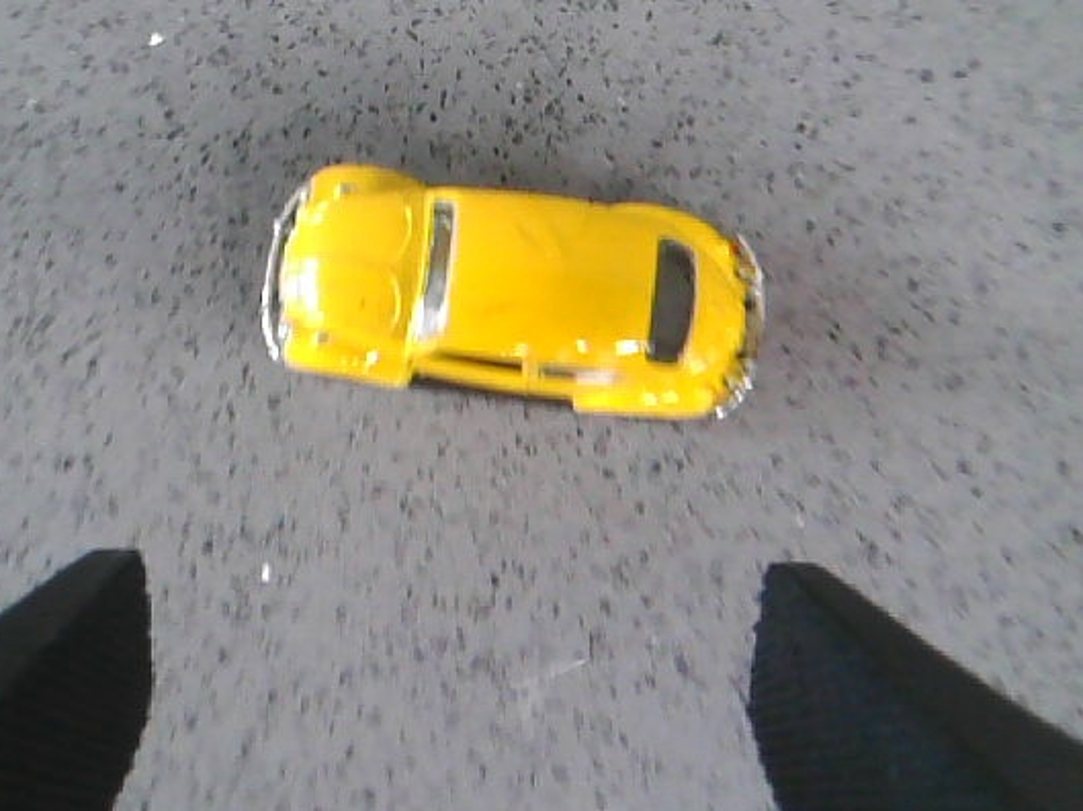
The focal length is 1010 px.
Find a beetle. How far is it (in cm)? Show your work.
Position in the image: (514, 300)
Edge pixels: (501, 392), (528, 193)
Apparent size = √((528 - 501)² + (392 - 193)²) = 201 px
Physical size ≈ 4.3 cm
Distance from the camera = focal length × physical size / apparent size = 1010 × 4.3 / 201 = 21.6 cm
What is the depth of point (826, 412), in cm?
23.8
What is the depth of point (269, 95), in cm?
25.0
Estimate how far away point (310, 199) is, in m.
0.23
